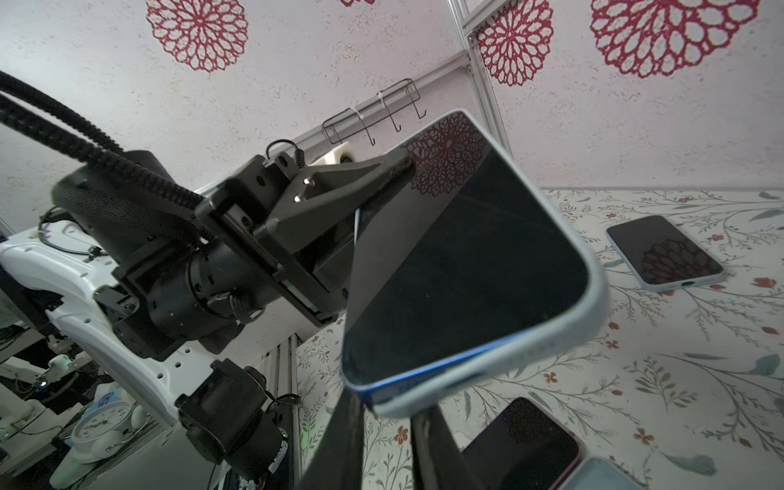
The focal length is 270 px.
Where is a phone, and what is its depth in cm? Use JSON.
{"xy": [477, 286], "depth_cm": 7.1}
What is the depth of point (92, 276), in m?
0.263
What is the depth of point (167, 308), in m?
0.185
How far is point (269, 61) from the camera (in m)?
0.586
